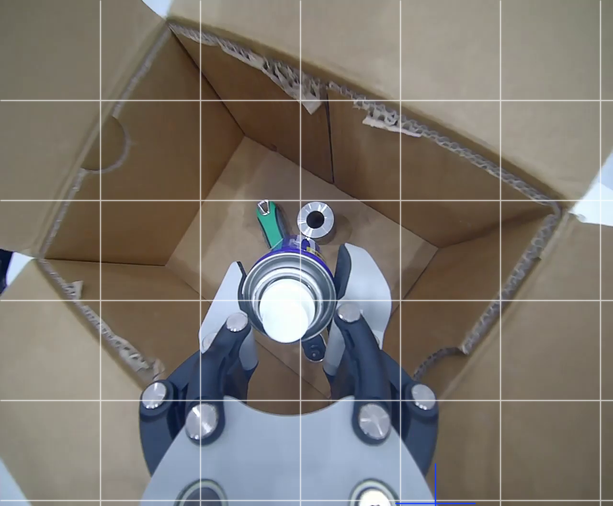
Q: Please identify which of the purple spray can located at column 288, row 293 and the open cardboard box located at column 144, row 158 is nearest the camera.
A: the purple spray can
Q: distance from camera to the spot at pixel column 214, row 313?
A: 10 cm
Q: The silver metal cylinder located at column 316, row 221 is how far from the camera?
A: 25 cm
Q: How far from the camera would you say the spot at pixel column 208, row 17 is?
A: 15 cm
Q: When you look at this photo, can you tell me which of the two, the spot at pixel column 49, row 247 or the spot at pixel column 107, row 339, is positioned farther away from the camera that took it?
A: the spot at pixel column 49, row 247
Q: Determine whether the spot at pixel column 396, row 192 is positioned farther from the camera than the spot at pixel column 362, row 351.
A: yes
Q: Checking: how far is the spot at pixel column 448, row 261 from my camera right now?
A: 20 cm
